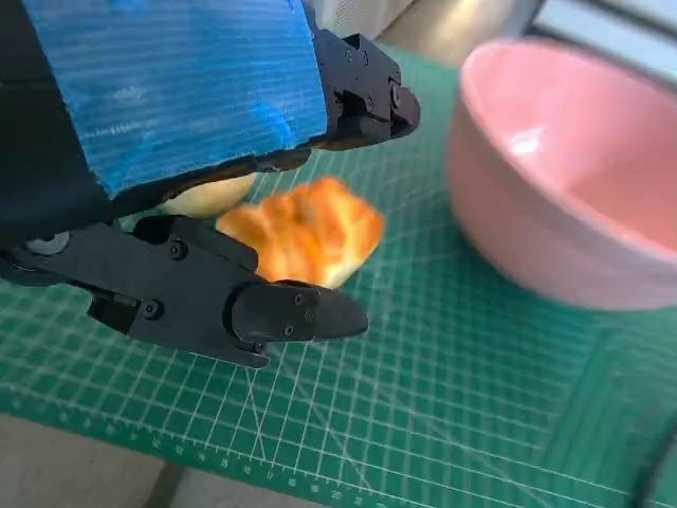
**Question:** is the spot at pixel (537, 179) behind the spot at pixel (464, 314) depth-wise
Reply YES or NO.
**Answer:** NO

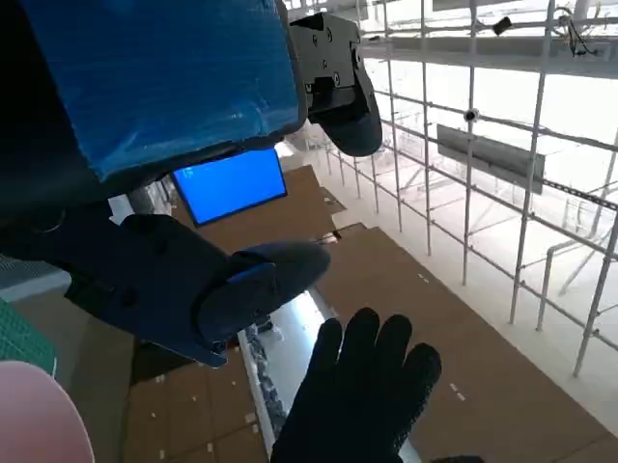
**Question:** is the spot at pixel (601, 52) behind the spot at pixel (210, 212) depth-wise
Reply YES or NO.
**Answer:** YES

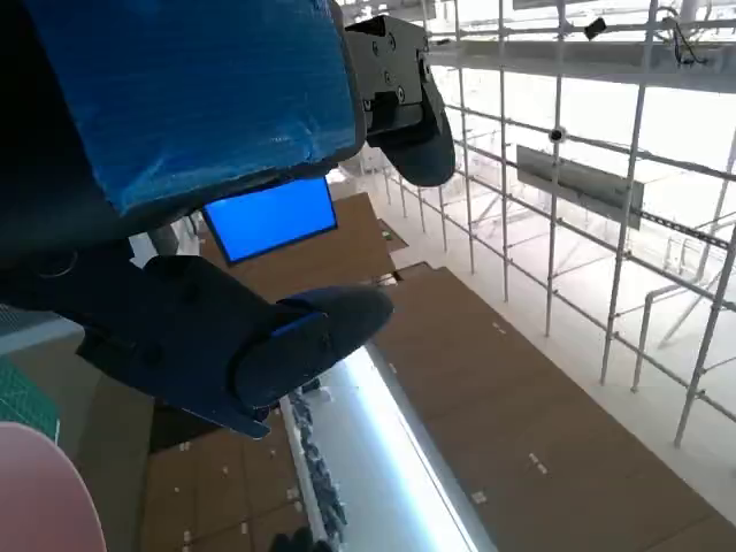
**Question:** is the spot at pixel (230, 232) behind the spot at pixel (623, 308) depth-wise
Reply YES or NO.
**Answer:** NO

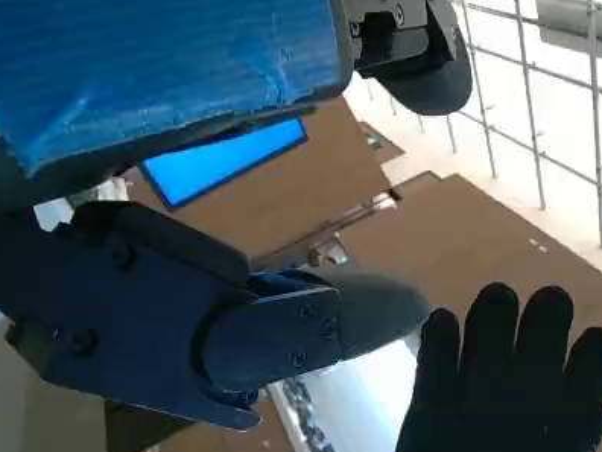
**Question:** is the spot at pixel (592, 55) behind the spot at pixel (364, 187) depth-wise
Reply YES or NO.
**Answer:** NO

